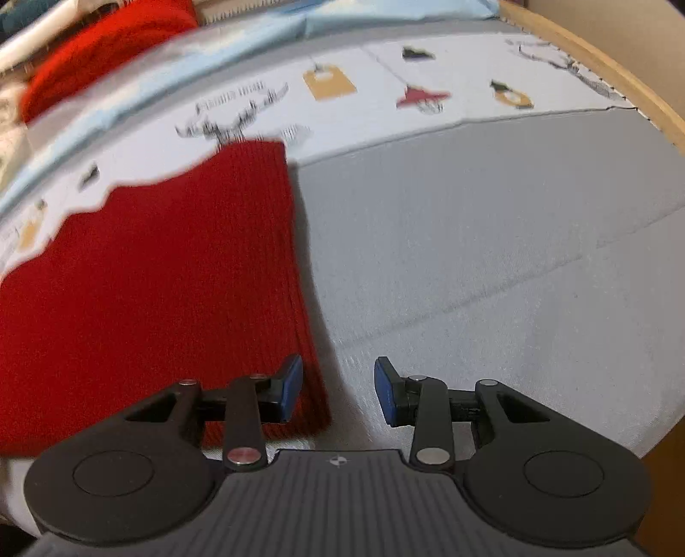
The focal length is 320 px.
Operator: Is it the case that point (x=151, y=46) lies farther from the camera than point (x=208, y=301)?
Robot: Yes
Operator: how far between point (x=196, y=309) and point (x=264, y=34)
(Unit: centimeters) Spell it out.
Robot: Sixty-four centimetres
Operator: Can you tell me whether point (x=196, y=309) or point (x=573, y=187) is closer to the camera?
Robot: Point (x=196, y=309)
